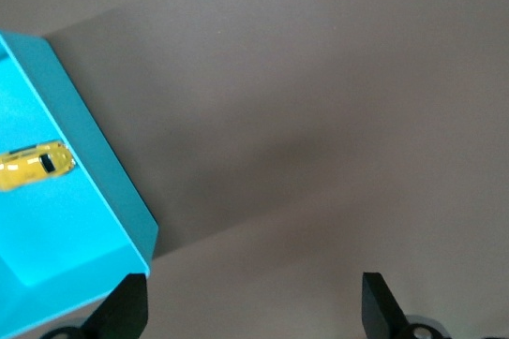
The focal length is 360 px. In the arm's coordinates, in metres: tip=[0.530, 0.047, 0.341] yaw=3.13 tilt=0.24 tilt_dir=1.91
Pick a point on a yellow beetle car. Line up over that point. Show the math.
Yellow beetle car: at (18, 168)
Where the gripper would land: (248, 109)
Gap right in the image ≈ -0.292 m
Gap up in the image ≈ -0.053 m
Image right, in the arm's axes = (cos(yaw), sin(yaw)) = (cos(3.13), sin(3.13)) = (-1.000, 0.012)
Image up, in the arm's axes = (-sin(yaw), cos(yaw)) = (-0.012, -1.000)
Move = gap right * image right + gap up * image up = -0.292 * (-1.000, 0.012) + (-0.053) * (-0.012, -1.000) = (0.293, 0.049) m
Target = tip + move = (0.530, 0.047) + (0.293, 0.049) = (0.823, 0.096) m
Distance to move = sqrt(0.293^2 + 0.049^2) = 0.297 m
Lined up before moving (within 0.02 m)? 0.297 >= 0.02, so no
